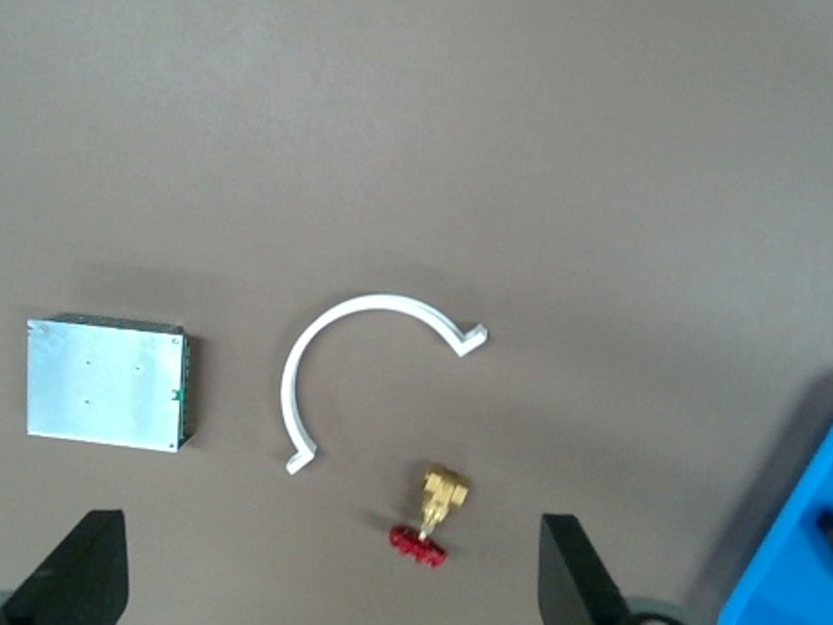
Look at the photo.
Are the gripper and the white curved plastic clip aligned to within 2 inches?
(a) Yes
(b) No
(b)
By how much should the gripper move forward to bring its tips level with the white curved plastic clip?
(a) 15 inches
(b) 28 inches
(a)
